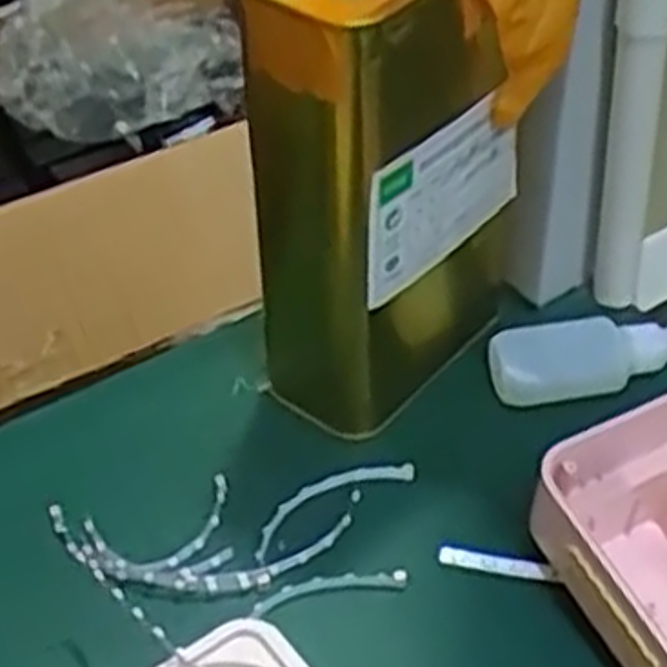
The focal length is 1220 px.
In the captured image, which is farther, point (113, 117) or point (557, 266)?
point (113, 117)

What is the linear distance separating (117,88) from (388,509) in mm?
957

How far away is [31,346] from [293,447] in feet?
2.980

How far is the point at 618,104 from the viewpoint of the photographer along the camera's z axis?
49.3 cm

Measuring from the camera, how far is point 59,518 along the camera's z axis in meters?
0.489

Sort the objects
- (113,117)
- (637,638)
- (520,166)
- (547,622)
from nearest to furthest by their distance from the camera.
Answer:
1. (637,638)
2. (547,622)
3. (520,166)
4. (113,117)

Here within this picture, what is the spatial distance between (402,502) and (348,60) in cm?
19.0

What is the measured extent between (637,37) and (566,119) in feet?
0.151

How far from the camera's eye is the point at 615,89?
490 millimetres

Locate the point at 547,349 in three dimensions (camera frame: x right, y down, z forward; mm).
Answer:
(95, 7, 535)

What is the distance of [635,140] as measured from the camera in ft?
1.665

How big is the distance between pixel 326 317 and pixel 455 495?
9.0cm

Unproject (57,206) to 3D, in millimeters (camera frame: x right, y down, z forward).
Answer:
(-273, -127, 1228)

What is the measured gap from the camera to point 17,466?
50.9 cm

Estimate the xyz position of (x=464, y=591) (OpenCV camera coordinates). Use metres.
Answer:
(0.051, 0.100, 0.474)

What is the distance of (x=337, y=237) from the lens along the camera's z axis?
0.472 meters

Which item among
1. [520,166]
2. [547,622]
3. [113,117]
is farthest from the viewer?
[113,117]

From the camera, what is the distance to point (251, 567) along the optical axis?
47.3 centimetres

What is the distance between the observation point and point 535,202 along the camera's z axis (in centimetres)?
52.9

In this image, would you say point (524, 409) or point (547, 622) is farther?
point (524, 409)

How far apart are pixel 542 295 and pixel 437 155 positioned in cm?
13.4

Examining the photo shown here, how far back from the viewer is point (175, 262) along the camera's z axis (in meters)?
1.392

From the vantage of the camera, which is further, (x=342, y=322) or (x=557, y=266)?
(x=557, y=266)
